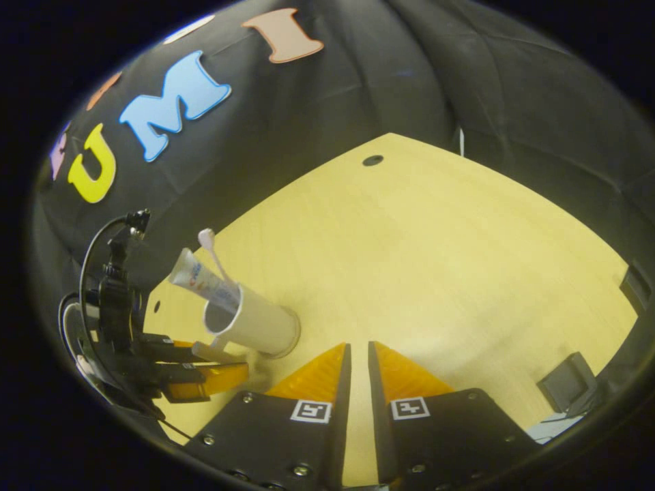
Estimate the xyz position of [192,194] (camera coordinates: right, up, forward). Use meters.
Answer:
(-0.411, 0.174, 0.555)

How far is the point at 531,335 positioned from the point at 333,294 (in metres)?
0.253

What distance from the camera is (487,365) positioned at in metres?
0.139

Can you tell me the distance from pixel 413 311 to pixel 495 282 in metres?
0.104

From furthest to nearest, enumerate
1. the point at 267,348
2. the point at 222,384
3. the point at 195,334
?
the point at 195,334 > the point at 267,348 > the point at 222,384

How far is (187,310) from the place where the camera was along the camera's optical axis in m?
0.463

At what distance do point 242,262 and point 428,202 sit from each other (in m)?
0.400

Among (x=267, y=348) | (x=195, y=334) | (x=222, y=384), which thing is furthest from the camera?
(x=195, y=334)

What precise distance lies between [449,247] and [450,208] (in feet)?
0.276

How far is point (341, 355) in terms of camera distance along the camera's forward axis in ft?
0.399

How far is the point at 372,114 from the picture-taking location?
0.540 meters

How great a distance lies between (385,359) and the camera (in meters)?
0.112

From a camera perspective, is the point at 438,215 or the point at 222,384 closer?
the point at 222,384

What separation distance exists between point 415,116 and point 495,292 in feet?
1.988

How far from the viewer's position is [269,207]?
1.905ft

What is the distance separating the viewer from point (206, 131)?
447 millimetres

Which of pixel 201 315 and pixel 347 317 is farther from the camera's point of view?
pixel 201 315

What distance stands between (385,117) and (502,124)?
0.349m

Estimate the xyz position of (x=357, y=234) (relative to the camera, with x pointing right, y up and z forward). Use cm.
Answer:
(4.8, 1.9, 34.7)

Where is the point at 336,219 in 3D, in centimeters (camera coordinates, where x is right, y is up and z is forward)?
(1.6, 5.4, 40.1)

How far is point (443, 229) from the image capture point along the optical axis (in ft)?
0.896

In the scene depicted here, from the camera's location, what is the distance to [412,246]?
0.281m

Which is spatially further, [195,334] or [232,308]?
[195,334]
